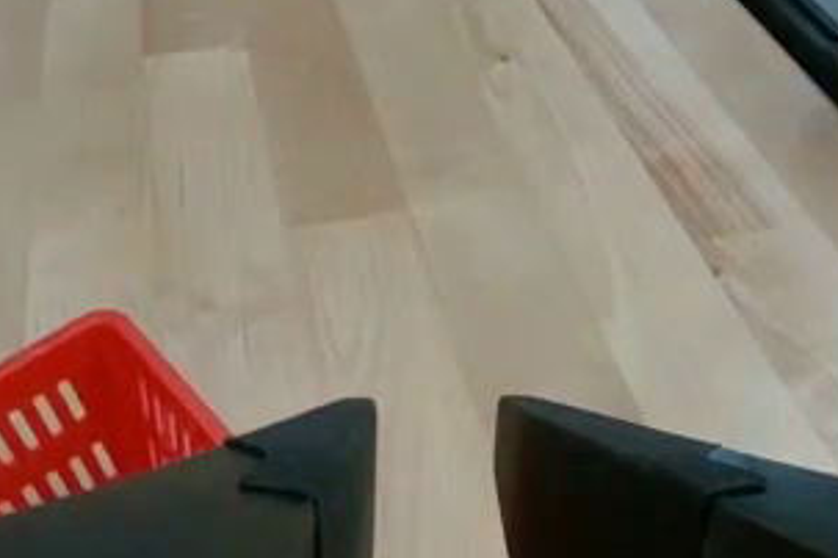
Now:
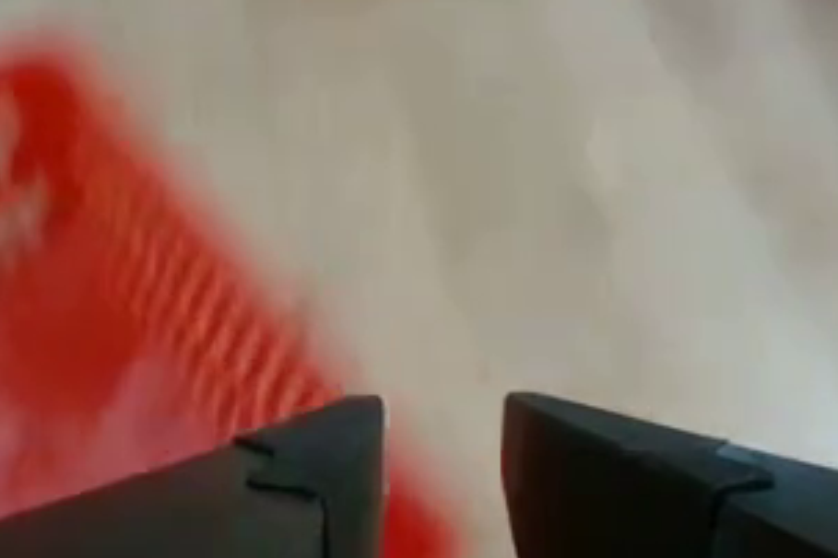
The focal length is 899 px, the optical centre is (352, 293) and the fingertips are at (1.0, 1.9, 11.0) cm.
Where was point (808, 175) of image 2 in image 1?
[831, 343]
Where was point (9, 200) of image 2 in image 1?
[86, 449]
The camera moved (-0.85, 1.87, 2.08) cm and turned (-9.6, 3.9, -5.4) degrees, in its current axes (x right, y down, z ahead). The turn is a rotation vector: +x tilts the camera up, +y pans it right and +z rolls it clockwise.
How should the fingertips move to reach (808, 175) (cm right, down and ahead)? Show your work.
Same point in image 1: (831, 343)
Lens distortion: small
Without the rotation = (831, 343) rotated by (9.6, -3.9, 5.4) degrees = (756, 234)
Disparity in y = 234 - 175 = 59 px
Pixels from centre = 234 - 293 = -59 px
Depth = (focal length * move down - pixels from centre * move ahead) / disparity = (899 * 1.87 - (-59) * 2.08) / 59 = (1681.13 - (-122.72)) / 59 = 1803.85 / 59 = 30.6 cm
Right of the camera ≈ 15.7 cm
Down from the camera ≈ -4.1 cm
From the fingertips = (right, down, depth) - fingertips = (15.7, -4.1, 30.6) - (1.0, 1.9, 11.0) = (14.7, -6.0, 19.6) cm
If I closed now, would that point be between the fingertips? no
